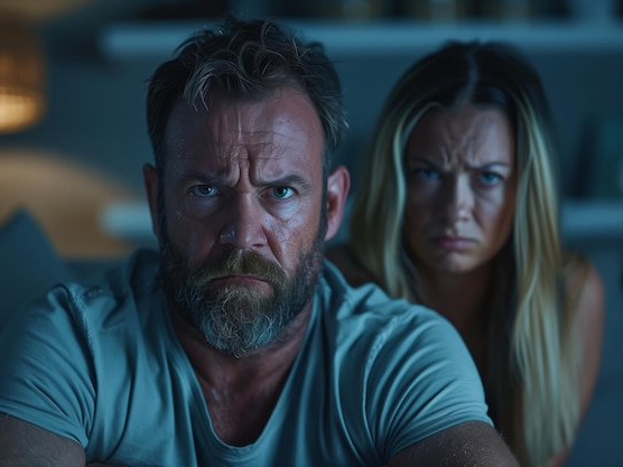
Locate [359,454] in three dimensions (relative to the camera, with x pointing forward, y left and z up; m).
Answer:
(1.31, -0.07, -0.30)

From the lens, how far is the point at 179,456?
4.24 feet

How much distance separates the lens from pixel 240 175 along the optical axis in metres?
1.25

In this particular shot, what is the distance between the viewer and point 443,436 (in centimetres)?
120

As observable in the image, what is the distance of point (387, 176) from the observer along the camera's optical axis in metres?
1.66

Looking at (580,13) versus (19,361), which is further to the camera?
(580,13)

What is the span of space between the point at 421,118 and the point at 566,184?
1.79m

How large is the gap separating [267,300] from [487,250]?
21.2 inches

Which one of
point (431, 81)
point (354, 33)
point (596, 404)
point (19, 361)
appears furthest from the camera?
point (354, 33)

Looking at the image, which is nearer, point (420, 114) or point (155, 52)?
point (420, 114)

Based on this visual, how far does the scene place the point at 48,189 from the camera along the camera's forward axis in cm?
319

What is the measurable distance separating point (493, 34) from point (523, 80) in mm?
1353

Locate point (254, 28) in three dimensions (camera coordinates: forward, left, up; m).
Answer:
(1.33, 0.08, 0.29)

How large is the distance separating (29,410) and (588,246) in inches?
98.0

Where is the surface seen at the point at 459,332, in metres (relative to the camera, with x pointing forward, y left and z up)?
(1.73, -0.27, -0.18)

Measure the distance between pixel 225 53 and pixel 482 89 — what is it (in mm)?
526

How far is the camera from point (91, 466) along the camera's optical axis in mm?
1238

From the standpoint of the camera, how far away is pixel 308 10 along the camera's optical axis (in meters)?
3.09

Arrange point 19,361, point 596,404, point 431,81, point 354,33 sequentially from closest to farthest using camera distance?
point 19,361 → point 431,81 → point 596,404 → point 354,33

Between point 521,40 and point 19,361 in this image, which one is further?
point 521,40

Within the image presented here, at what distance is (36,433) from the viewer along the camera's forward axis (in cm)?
116

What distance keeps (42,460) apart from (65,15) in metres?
2.25

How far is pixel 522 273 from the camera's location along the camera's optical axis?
1649mm
